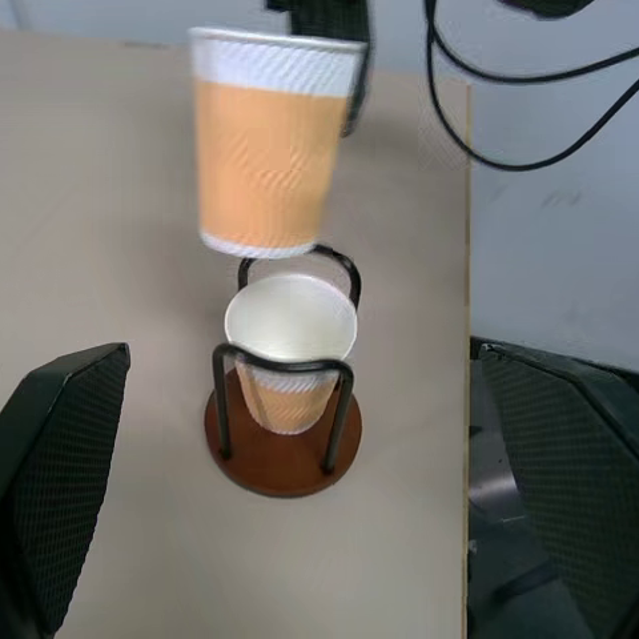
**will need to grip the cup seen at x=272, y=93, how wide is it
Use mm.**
Roughly 66 mm.

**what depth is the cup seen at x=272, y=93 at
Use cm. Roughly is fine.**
Roughly 22 cm.

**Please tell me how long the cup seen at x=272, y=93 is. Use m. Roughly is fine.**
Roughly 0.10 m.

